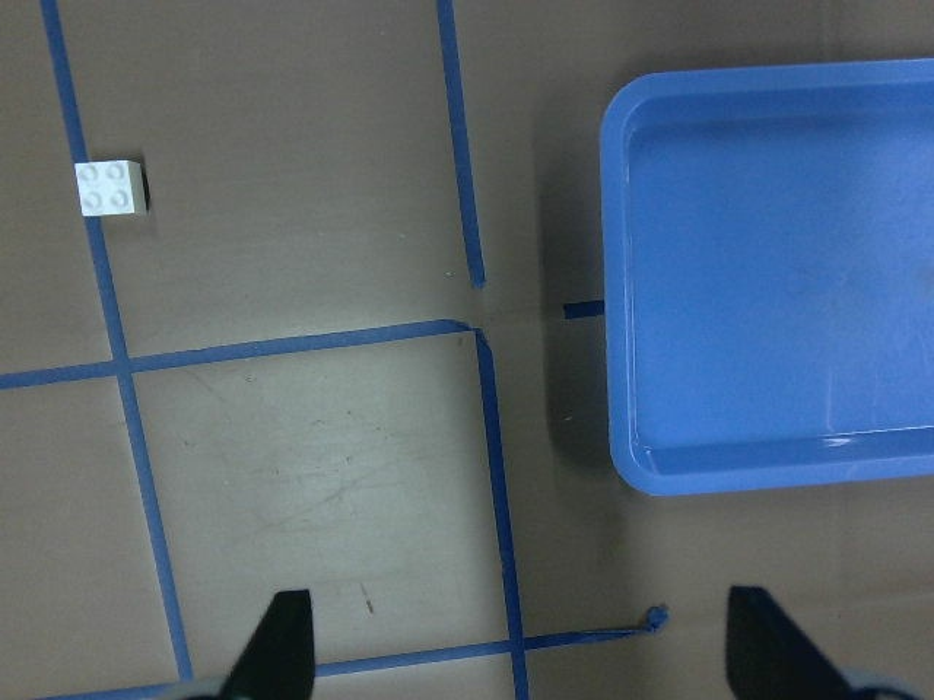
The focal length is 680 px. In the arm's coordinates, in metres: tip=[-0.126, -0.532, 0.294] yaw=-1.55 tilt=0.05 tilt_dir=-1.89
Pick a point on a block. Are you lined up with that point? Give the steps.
Block: pixel (111, 190)
Going straight down, the gripper lands at: (472, 380)
Offset right in the picture ≈ -0.219 m
Offset up in the picture ≈ 0.128 m
Picture right, in the arm's axes = (cos(yaw), sin(yaw)) = (cos(-1.55), sin(-1.55)) = (0.021, -1.000)
Picture up, in the arm's axes = (-sin(yaw), cos(yaw)) = (1.000, 0.021)
Move = offset right × picture right + offset up × picture up = -0.219 × (0.021, -1.000) + 0.128 × (1.000, 0.021) = (0.123, 0.222) m
Target = tip + move = (-0.126, -0.532) + (0.123, 0.222) = (-0.003, -0.310) m
Distance to move = √(0.123² + 0.222²) = 0.254 m
Lined up (within 0.02 m)? 0.254 ≥ 0.02, so no
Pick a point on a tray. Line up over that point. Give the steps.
Tray: pixel (769, 190)
Going straight down, the gripper lands at: (472, 380)
Offset right in the picture ≈ 0.199 m
Offset up in the picture ≈ 0.123 m
Picture right, in the arm's axes = (cos(yaw), sin(yaw)) = (cos(-1.55), sin(-1.55)) = (0.021, -1.000)
Picture up, in the arm's axes = (-sin(yaw), cos(yaw)) = (1.000, 0.021)
Move = offset right × picture right + offset up × picture up = 0.199 × (0.021, -1.000) + 0.123 × (1.000, 0.021) = (0.127, -0.196) m
Target = tip + move = (-0.126, -0.532) + (0.127, -0.196) = (0.001, -0.728) m
Distance to move = √(0.127² + (-0.196)²) = 0.234 m
Lined up before the move (within 0.02 m)? 0.234 ≥ 0.02, so no
